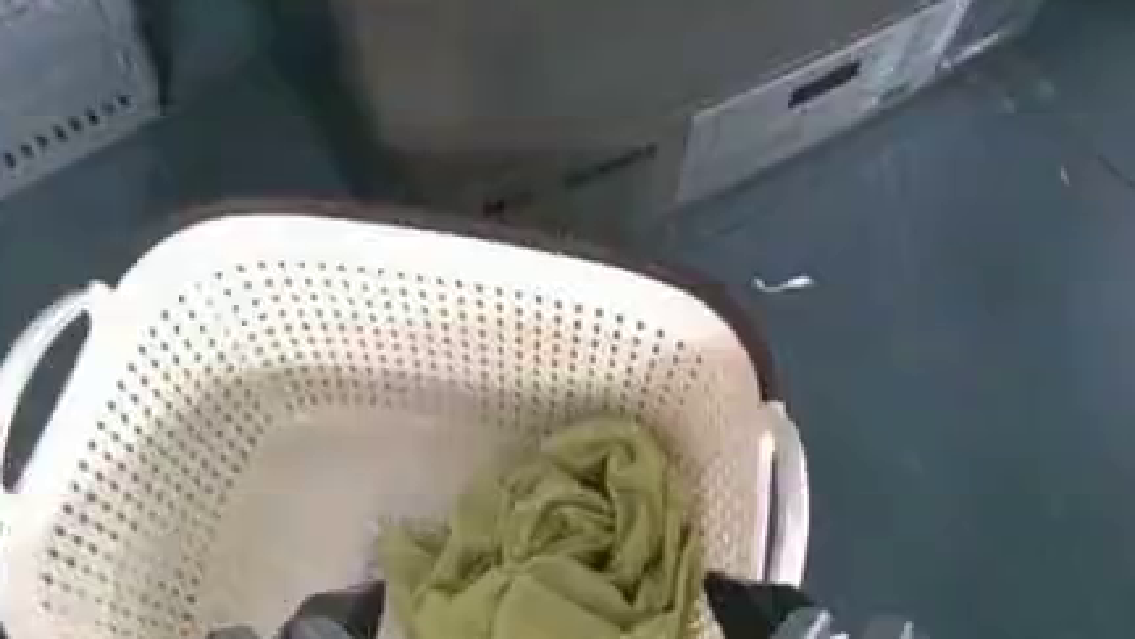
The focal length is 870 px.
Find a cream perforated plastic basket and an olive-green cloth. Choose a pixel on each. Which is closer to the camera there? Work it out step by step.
Cream perforated plastic basket: at (324, 361), depth ~ 60.2 cm
Olive-green cloth: at (553, 582), depth ~ 51.3 cm
Comparison: 51.3 < 60.2
Closer to the camera: olive-green cloth
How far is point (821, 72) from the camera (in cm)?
67.0
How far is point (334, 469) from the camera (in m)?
0.620
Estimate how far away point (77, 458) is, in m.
0.458
